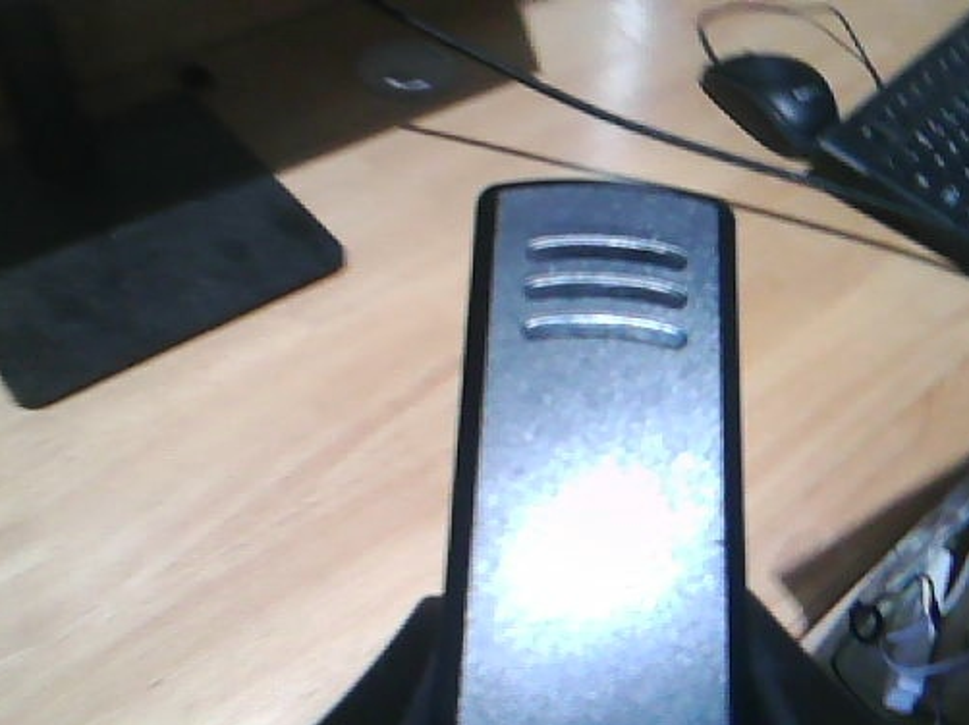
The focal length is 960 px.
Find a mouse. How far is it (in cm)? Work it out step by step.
Position in the image: (775, 95)
Edges: (745, 128), (802, 62)
Size in pixels = √((802 - 745)² + (128 - 62)²) = 87 px
True size ≈ 5.8 cm
Distance = focal length × true size / size in pixels = 960 × 5.8 / 87 = 64.0 cm
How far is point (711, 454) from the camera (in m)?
0.10
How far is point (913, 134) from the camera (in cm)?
59.5
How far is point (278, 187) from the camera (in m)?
0.53
